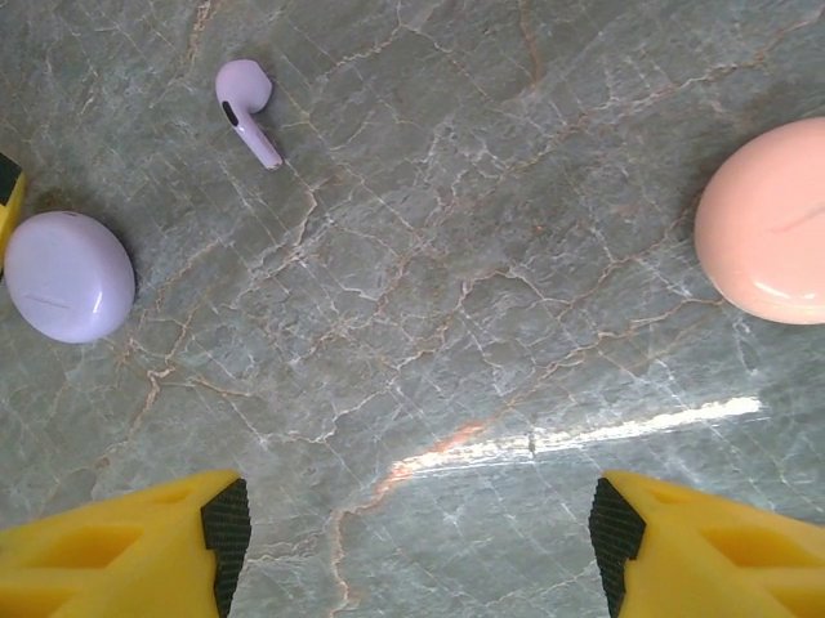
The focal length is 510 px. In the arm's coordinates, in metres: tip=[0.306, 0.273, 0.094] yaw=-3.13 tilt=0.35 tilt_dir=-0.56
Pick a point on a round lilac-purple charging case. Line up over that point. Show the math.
Round lilac-purple charging case: at (68, 276)
Going straight down, the gripper lands at: (489, 353)
Error right in the picture ≈ -0.145 m
Error up in the picture ≈ 0.023 m
Picture right, in the arm's axes = (cos(yaw), sin(yaw)) = (cos(-3.13), sin(-3.13)) = (-1.000, -0.012)
Picture up, in the arm's axes = (-sin(yaw), cos(yaw)) = (0.012, -1.000)
Move = error right × picture right + error up × picture up = -0.145 × (-1.000, -0.012) + 0.023 × (0.012, -1.000) = (0.145, -0.021) m
Target = tip + move = (0.306, 0.273) + (0.145, -0.021) = (0.451, 0.252) m
Length of the move = √(0.145² + (-0.021)²) = 0.147 m
Lined up before the move (within 0.02 m)? 0.147 ≥ 0.02, so no
